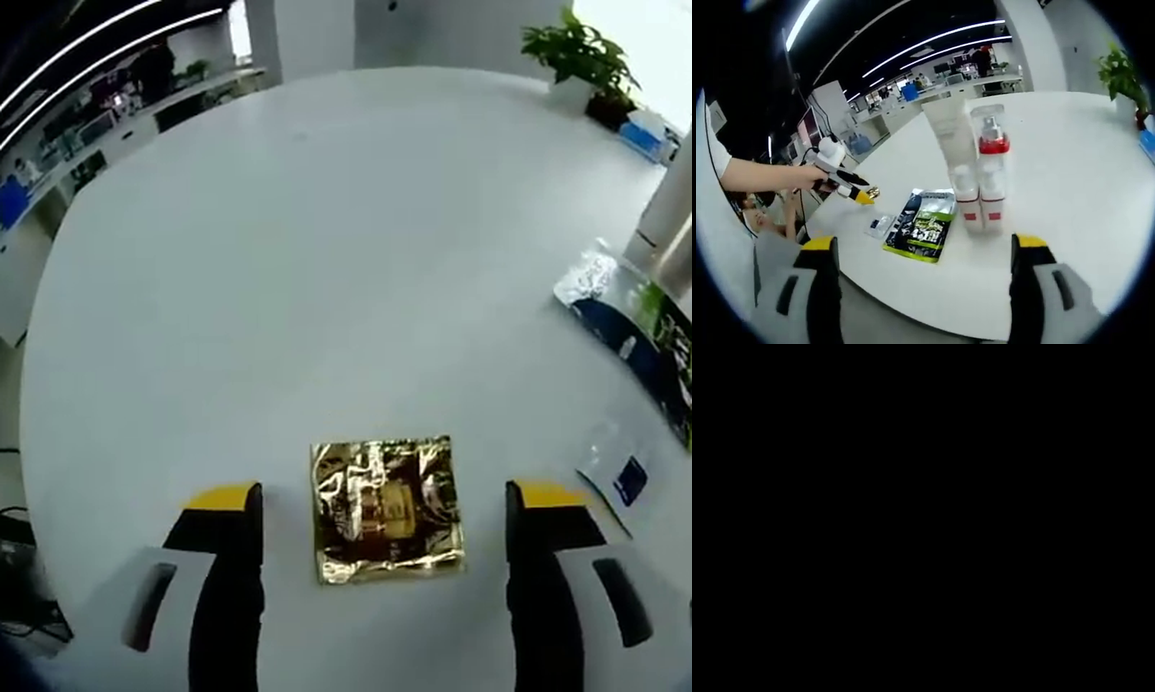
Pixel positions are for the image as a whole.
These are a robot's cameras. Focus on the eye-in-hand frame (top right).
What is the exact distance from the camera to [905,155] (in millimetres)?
554

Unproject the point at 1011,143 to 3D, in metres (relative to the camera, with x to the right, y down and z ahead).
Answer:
(0.242, -0.078, 0.365)

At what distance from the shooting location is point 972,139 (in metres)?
0.177

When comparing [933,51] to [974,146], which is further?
[933,51]

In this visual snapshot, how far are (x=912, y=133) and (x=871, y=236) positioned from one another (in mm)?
595

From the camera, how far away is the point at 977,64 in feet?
9.822

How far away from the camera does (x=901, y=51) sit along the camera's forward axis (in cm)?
364.5

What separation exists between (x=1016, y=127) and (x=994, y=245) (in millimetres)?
410

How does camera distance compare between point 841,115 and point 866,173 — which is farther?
point 841,115

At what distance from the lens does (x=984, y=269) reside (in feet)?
0.515

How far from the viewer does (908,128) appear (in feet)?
2.911

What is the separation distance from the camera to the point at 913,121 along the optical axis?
1.027m

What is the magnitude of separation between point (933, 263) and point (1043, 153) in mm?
337

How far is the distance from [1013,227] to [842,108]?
450.1cm

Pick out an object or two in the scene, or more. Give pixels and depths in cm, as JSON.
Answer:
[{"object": "white tube", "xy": [952, 154], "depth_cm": 19.5}, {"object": "red-collared pump bottle", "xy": [990, 168], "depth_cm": 14.0}, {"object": "green-and-black sachet", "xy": [924, 223], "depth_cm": 26.0}]

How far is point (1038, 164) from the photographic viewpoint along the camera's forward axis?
0.851ft

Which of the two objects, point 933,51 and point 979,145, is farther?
point 933,51

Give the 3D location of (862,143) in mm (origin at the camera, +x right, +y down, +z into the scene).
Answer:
(-1479, -658, 3370)
